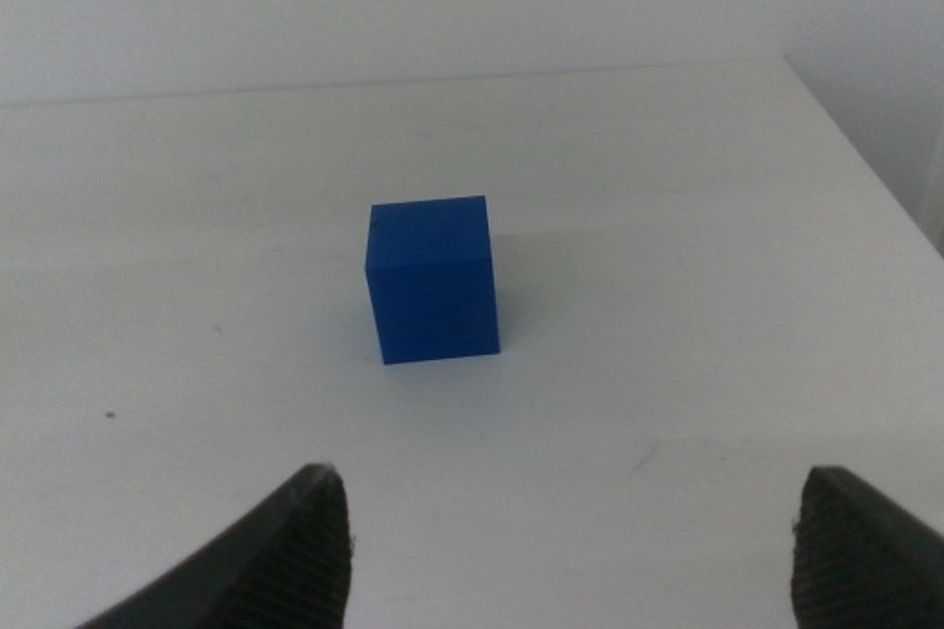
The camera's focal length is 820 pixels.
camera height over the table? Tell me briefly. The lens's height over the table is 228 millimetres.
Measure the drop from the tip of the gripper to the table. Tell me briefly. To bring its tips level with the table, the hand must descend 132 millimetres.
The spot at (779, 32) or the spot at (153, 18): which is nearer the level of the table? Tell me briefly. The one that's lower is the spot at (779, 32).
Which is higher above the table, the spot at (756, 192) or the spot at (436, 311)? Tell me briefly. The one that's higher is the spot at (436, 311).
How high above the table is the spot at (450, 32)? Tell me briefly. Relative to the table, the height of the spot at (450, 32) is 32 millimetres.
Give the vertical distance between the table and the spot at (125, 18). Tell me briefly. The spot at (125, 18) is 54 millimetres above the table.
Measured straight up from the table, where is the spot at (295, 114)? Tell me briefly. Measured up from the table, the spot at (295, 114) is at 0 millimetres.
